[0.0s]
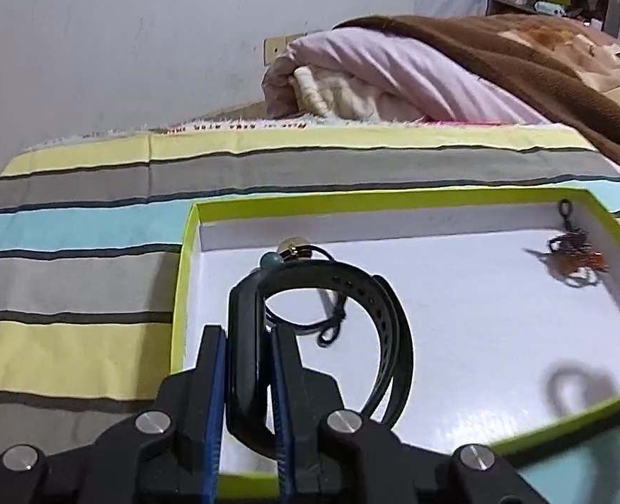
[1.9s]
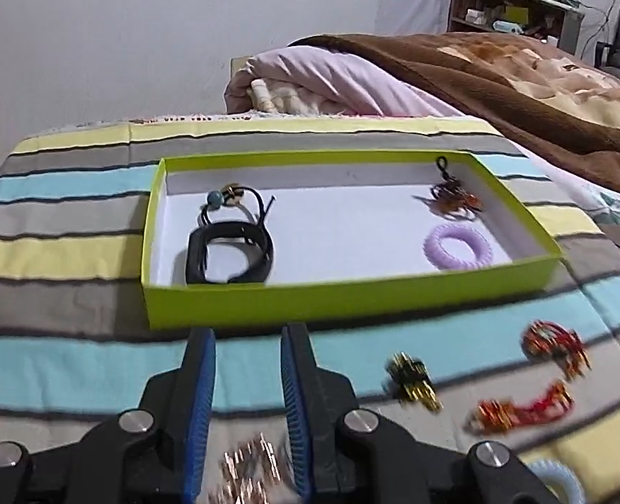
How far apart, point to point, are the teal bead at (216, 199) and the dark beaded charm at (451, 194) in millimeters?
190mm
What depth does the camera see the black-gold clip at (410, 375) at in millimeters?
221mm
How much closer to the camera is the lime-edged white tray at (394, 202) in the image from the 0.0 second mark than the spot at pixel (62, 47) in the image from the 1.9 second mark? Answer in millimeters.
719mm
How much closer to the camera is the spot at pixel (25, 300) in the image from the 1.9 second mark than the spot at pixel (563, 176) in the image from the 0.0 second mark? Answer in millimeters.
105mm
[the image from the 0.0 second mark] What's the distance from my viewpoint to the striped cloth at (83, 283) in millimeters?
222mm
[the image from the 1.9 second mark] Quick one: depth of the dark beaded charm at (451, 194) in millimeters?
346mm
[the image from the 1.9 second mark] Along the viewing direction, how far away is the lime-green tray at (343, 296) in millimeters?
241mm
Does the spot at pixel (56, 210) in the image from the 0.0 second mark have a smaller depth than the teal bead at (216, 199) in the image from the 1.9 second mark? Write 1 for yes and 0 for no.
1
